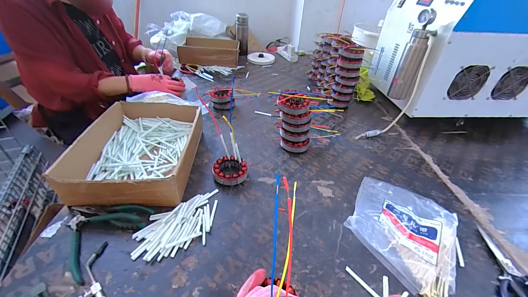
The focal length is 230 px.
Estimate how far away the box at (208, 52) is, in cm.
124.2
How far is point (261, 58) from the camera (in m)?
1.322
